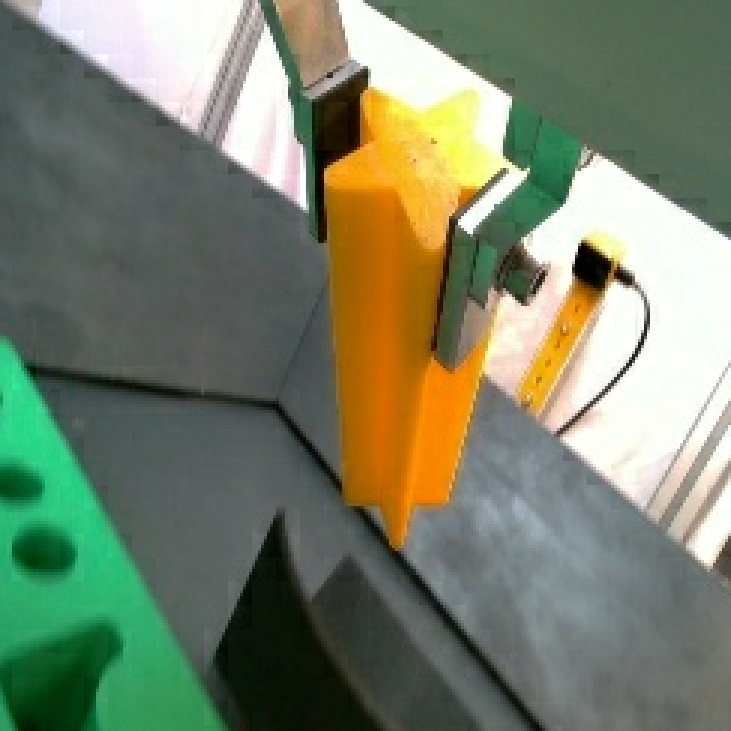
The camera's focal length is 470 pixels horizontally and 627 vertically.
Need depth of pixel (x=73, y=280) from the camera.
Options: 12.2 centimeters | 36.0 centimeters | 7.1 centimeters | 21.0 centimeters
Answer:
36.0 centimeters
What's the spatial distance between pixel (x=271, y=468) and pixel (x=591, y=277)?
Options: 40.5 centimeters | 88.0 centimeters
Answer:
40.5 centimeters
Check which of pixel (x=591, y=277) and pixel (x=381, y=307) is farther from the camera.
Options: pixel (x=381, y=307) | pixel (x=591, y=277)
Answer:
pixel (x=591, y=277)
